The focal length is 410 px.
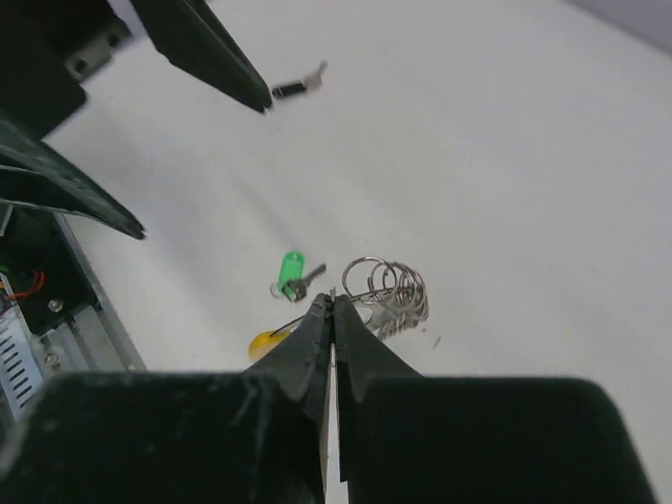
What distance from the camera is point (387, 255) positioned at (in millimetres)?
424

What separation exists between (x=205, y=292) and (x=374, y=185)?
0.714 ft

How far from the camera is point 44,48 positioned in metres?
0.165

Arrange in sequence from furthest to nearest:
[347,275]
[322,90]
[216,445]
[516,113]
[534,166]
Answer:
[322,90], [516,113], [534,166], [347,275], [216,445]

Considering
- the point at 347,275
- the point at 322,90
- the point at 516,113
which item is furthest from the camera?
the point at 322,90

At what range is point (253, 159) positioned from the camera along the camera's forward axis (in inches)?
19.45

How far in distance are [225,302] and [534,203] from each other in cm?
34.2

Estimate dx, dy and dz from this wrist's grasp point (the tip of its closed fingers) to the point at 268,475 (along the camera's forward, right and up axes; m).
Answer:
(-0.115, -0.004, -0.001)

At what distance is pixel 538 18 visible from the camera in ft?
1.813

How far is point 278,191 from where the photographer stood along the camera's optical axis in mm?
470

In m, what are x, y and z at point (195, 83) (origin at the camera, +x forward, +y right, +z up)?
(0.561, -0.196, 0.237)

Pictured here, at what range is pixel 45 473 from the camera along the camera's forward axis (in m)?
0.029

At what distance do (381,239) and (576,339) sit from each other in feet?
0.675

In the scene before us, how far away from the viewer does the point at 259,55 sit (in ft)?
1.877

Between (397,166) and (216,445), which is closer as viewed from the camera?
(216,445)

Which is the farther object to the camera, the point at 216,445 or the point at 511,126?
the point at 511,126

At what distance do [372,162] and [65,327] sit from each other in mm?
379

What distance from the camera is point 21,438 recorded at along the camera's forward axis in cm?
3.2

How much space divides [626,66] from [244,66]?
1.796 ft

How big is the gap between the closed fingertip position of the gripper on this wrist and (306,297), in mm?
265

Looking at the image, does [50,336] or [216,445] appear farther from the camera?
[50,336]

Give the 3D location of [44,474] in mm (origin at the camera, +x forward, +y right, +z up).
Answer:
(29, -21, -16)

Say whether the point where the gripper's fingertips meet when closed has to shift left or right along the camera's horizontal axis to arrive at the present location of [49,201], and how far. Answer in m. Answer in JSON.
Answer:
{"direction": "left", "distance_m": 0.110}

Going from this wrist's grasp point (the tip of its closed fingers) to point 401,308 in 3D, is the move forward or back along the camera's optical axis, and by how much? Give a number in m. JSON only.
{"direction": "forward", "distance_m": 0.248}

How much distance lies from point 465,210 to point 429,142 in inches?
3.91

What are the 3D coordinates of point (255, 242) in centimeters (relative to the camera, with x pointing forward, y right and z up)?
(44.5, -8.9, 1.4)

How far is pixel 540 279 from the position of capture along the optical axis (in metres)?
0.398
